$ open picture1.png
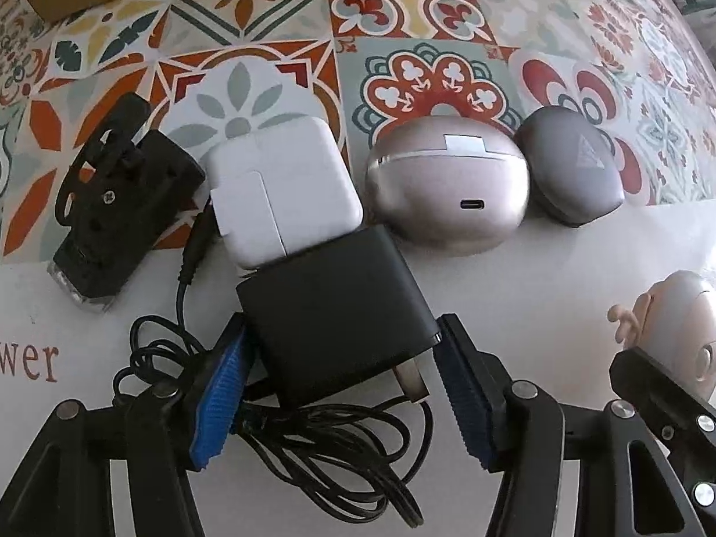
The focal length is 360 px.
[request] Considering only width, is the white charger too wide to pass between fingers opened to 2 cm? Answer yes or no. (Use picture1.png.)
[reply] Yes
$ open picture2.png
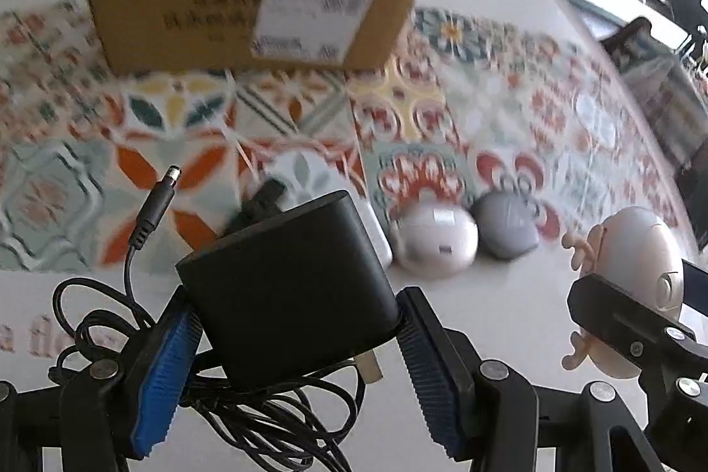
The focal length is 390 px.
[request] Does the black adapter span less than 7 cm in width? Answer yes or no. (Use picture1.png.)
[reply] Yes
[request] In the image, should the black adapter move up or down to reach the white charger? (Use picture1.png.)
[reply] Up
